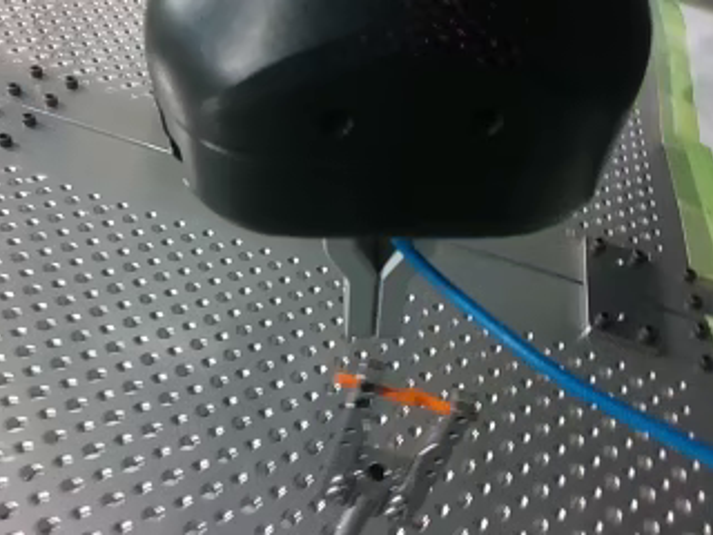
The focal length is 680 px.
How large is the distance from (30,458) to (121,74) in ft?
1.165

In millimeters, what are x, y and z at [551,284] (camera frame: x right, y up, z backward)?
(136, -12, -483)

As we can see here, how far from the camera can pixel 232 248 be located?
0.439 meters

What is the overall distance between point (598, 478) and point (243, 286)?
0.753 ft

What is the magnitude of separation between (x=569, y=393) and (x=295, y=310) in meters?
0.172

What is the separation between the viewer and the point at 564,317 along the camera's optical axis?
18.15 inches

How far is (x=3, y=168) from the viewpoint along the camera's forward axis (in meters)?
0.447

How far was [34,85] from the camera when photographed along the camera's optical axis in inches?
20.52

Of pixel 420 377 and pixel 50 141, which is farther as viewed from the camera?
pixel 50 141

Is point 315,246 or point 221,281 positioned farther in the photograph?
point 315,246

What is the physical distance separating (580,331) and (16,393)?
341 millimetres

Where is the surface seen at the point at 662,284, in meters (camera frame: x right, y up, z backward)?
(0.224, -0.013, -0.509)

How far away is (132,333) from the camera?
0.371 m

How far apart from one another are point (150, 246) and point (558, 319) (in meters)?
0.271

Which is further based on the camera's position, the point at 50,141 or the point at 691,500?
the point at 50,141

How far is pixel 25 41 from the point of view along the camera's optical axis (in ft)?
1.852

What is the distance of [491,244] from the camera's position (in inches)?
19.74

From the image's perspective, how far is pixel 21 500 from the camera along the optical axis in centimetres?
29.2

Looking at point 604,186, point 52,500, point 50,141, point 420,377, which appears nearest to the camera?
point 52,500

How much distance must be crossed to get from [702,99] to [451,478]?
23.88 inches

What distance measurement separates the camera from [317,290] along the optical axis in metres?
0.429

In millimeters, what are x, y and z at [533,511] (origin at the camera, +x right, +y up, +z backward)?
(90, -125, -347)

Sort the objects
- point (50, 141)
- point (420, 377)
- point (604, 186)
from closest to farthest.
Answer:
point (420, 377), point (50, 141), point (604, 186)
